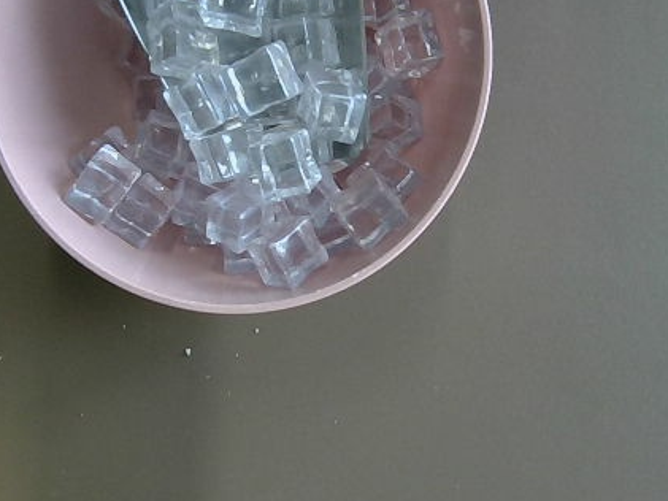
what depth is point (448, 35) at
315 millimeters
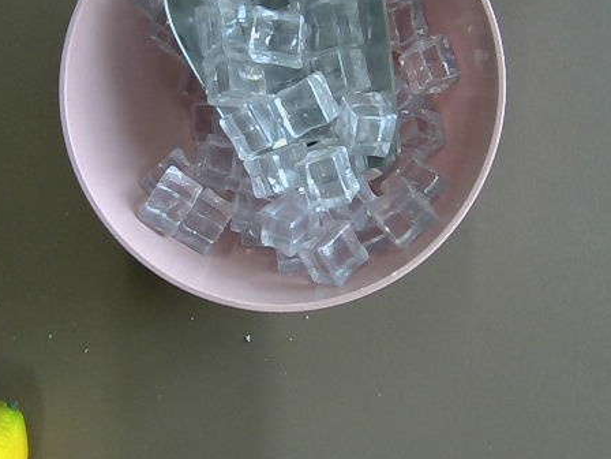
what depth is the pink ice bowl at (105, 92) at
308 millimeters
